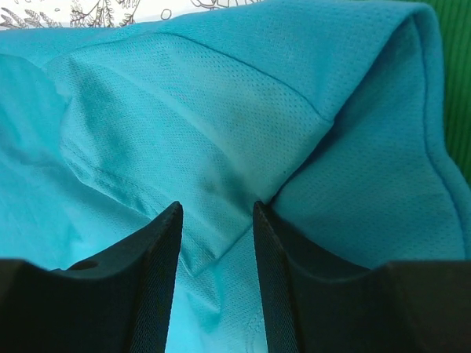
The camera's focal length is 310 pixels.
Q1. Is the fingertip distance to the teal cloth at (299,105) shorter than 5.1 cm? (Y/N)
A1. N

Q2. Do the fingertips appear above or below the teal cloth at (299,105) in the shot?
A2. below

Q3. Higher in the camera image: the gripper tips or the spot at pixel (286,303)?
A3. the gripper tips

